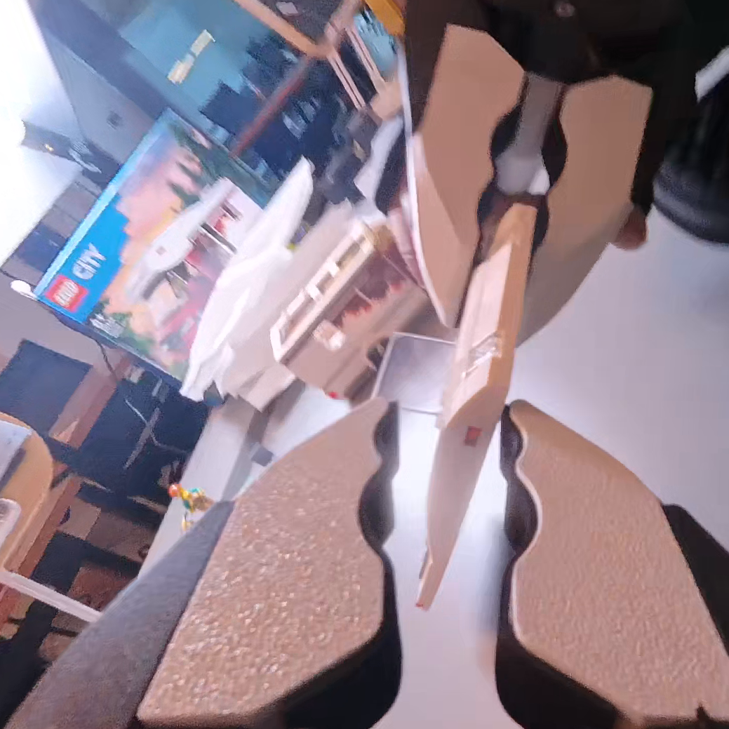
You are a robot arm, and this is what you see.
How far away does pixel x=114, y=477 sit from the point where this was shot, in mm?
1692mm
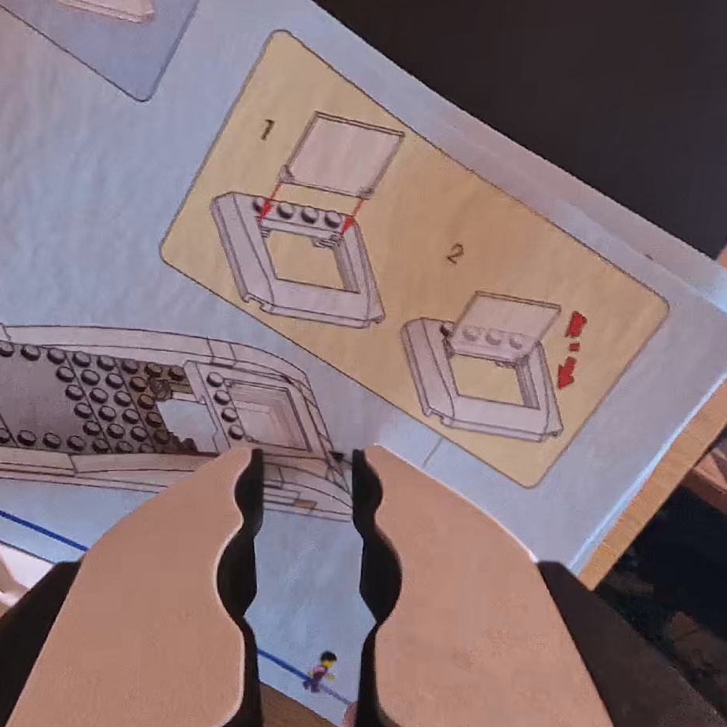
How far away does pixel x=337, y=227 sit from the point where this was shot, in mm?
133mm
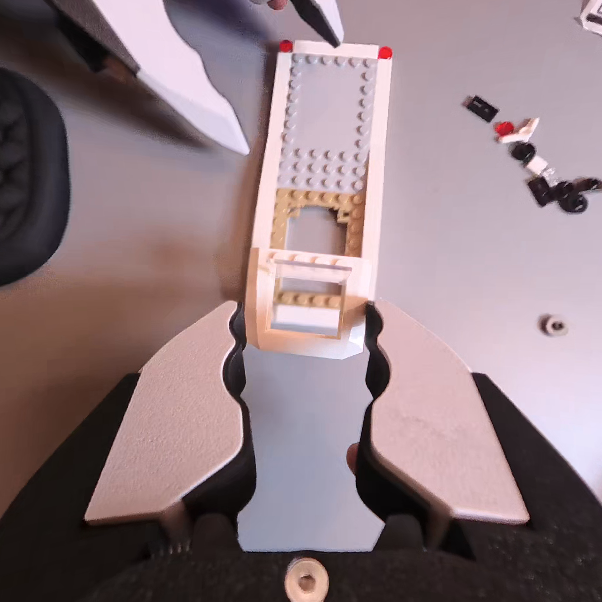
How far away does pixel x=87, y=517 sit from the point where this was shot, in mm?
59mm
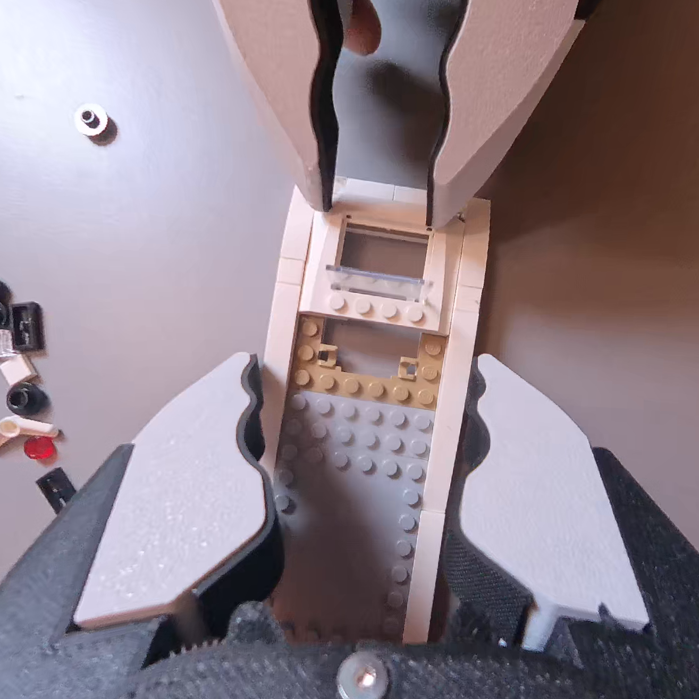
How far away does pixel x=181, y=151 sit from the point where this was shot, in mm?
158mm
